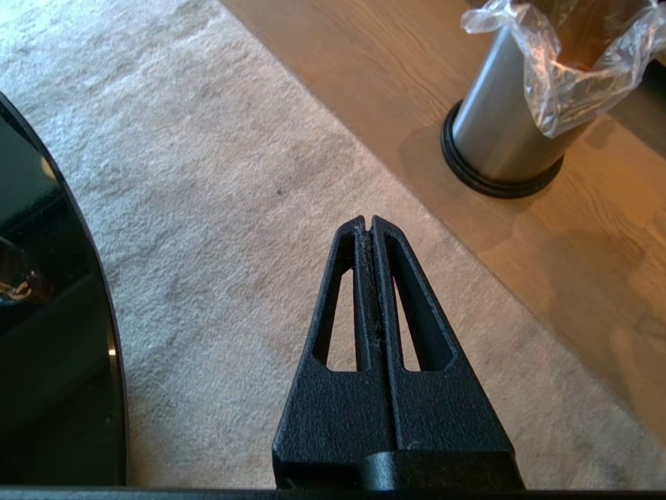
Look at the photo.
### What's farther from the viewpoint: the surface at (x=356, y=35) or the rug at (x=245, y=174)?
The surface at (x=356, y=35).

### What's the distance from my viewpoint to the surface at (x=476, y=337)?
Approximately 742 millimetres.

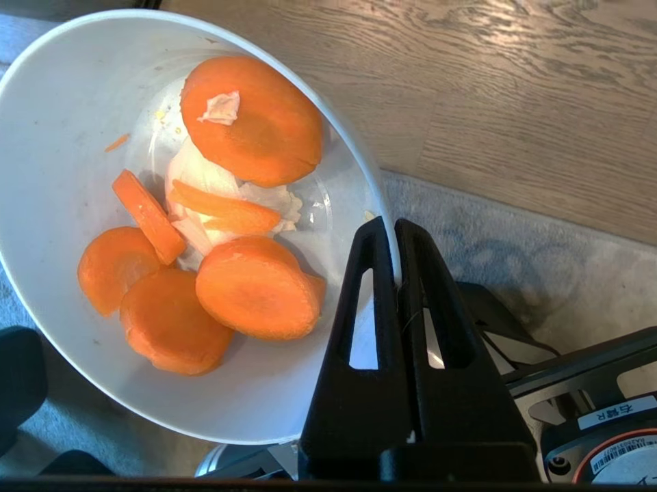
### What's farther from the viewpoint: the surface at (x=14, y=351) or the surface at (x=440, y=74)?
The surface at (x=14, y=351).

### What's the distance from my viewpoint to the surface at (x=473, y=246)?
Approximately 738 millimetres.

